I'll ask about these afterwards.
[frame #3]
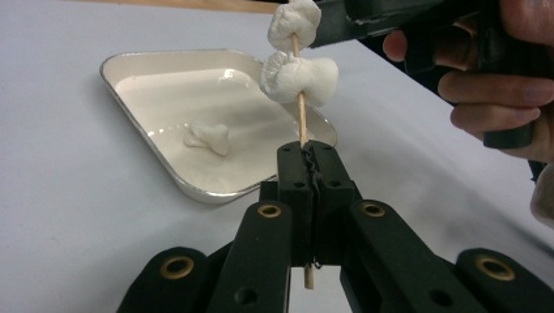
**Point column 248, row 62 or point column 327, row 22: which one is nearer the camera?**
point column 327, row 22

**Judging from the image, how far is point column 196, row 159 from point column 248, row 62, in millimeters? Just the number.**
144

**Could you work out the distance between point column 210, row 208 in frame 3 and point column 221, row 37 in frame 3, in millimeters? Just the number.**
249

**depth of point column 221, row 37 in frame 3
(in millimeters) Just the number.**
345

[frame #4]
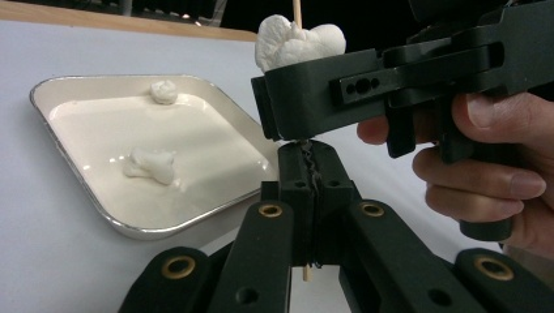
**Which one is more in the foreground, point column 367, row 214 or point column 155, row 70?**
point column 367, row 214

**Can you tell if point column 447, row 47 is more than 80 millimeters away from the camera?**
yes

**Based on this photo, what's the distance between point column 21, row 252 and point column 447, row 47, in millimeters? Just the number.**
203

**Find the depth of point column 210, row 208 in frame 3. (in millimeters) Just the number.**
173

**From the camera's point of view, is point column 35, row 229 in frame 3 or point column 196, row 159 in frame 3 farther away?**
point column 196, row 159 in frame 3

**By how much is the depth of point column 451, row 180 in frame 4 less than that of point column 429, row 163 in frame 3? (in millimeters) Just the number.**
169

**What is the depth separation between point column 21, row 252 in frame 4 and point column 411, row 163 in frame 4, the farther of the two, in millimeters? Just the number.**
256

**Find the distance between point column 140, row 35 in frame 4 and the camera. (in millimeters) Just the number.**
348

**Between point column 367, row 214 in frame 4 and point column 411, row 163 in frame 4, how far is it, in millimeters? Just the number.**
355

